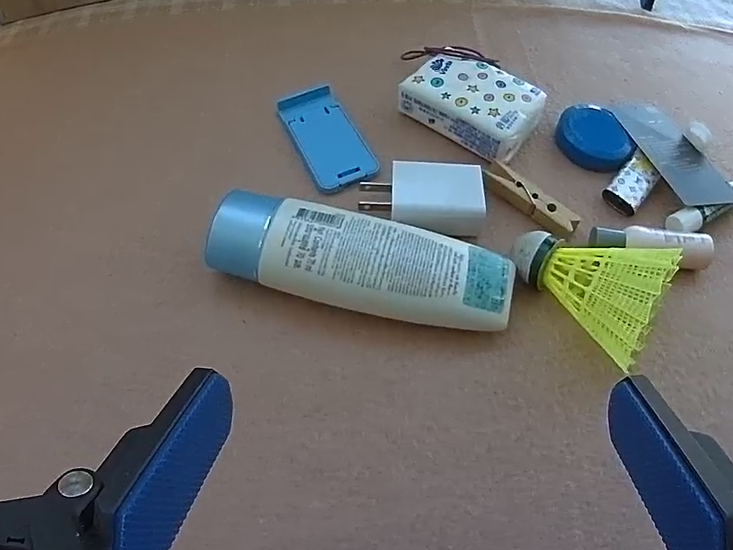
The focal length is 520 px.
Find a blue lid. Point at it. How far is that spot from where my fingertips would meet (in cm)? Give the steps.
Where the fingertips would meet: pixel (420, 364), depth ≈ 13.1 cm
Blue lid: pixel (241, 218), depth ≈ 23.1 cm
Forward = object depth − fingertip depth = 23.1 − 13.1 = 10.0 cm
Right of the fingertips ≈ -8.3 cm
Down from the fingertips ≈ -4.0 cm
Total distance = √(forward² + right² + down²) = √(10.0² + (-8.3)² + (-4.0)²) = 13.6 cm
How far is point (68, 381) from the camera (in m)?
0.204
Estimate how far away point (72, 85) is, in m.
0.324
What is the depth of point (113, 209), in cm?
26.3
